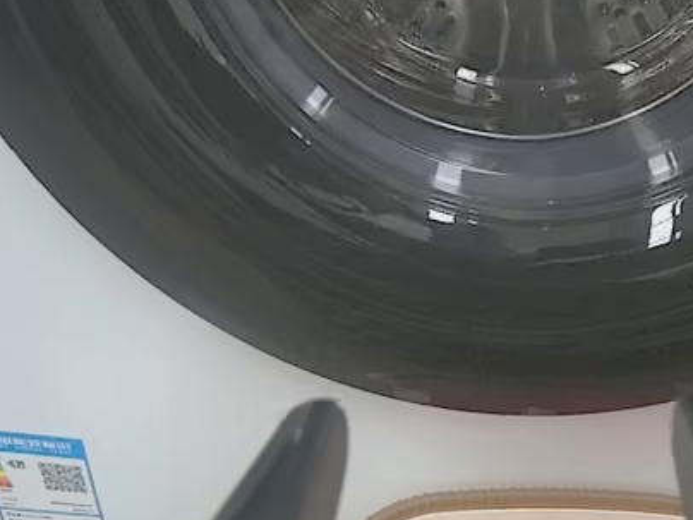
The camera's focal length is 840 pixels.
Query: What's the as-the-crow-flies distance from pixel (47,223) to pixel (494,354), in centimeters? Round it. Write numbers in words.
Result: twenty-three centimetres
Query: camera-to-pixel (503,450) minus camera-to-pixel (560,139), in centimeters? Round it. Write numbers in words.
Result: ten centimetres
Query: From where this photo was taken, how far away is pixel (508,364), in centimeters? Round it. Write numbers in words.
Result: forty-two centimetres
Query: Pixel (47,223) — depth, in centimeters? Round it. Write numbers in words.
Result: forty-five centimetres
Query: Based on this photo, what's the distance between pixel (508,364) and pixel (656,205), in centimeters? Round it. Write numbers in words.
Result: eleven centimetres
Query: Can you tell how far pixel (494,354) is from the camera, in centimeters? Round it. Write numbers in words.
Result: forty-two centimetres
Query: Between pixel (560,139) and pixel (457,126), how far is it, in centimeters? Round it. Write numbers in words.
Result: five centimetres
